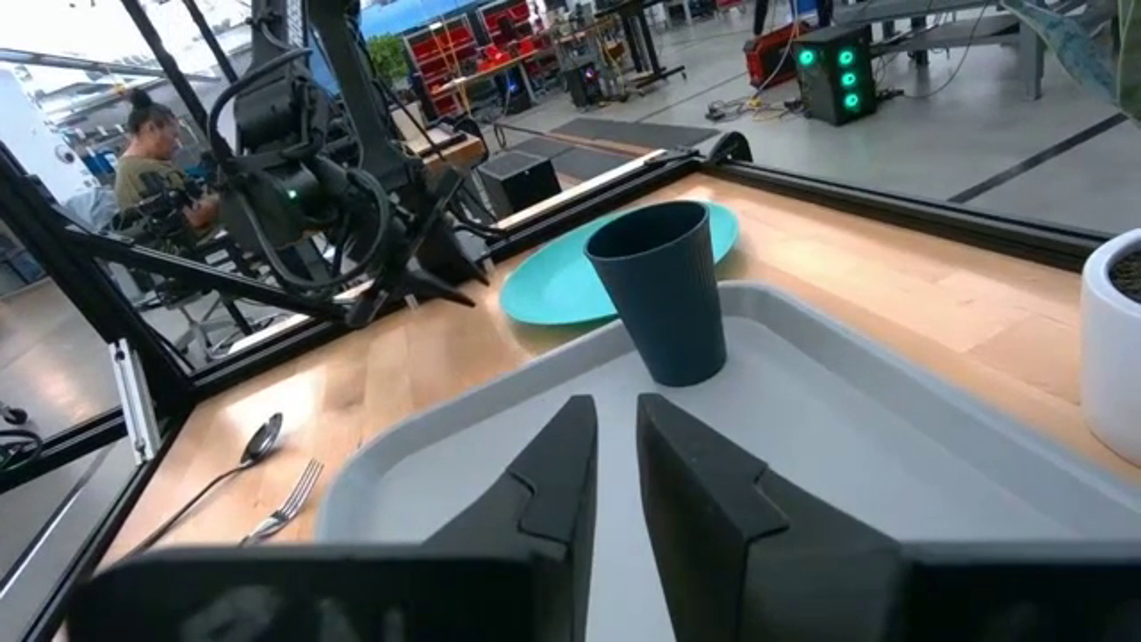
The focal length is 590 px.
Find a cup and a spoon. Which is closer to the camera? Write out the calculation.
Cup: at (651, 232), depth ≈ 39.9 cm
Spoon: at (259, 446), depth ≈ 52.9 cm
Comparison: 39.9 < 52.9
Answer: cup
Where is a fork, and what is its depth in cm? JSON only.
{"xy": [282, 516], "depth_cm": 43.2}
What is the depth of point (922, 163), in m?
2.493
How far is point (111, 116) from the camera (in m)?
3.687
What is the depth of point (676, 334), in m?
0.366
